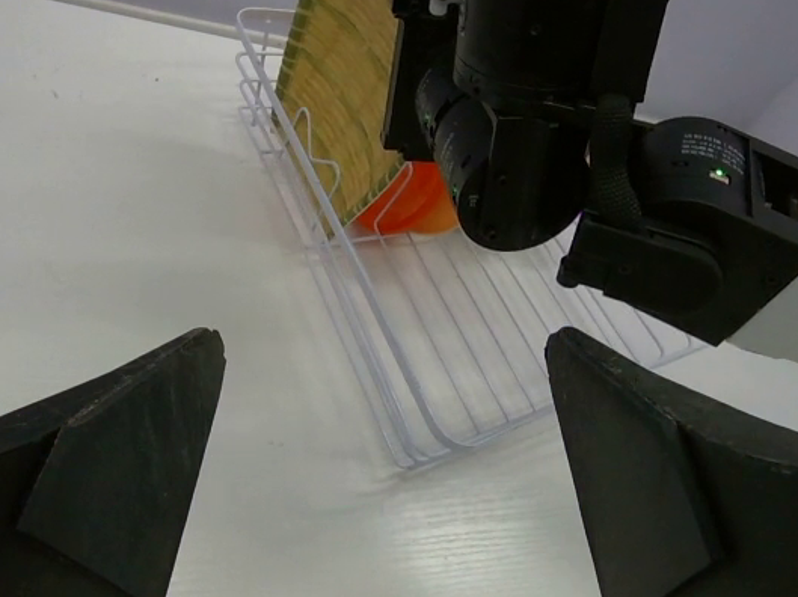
Q1. Lateral shift needed to align the end effector with the rack at column 435, row 339?
A) right by 3 cm
B) left by 3 cm
A1. A

Q2. Quick sanity check: is the striped plate at column 344, row 68 closer than 80 cm to the end effector tips?
A) No
B) Yes
A2. B

Q3. What's the camera's distance to the rack at column 435, row 339?
A) 51 cm
B) 33 cm
A3. A

